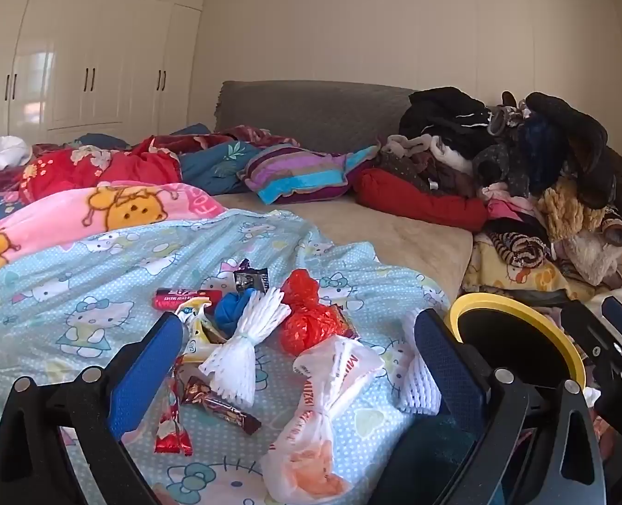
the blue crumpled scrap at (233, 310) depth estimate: 32.1 centimetres
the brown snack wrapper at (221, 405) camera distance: 21.8 centimetres
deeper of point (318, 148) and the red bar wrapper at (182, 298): Point (318, 148)
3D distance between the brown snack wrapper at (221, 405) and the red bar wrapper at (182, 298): 16.8 centimetres
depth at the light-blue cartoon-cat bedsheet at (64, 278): 32.7 centimetres
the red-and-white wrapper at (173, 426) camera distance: 18.6 centimetres
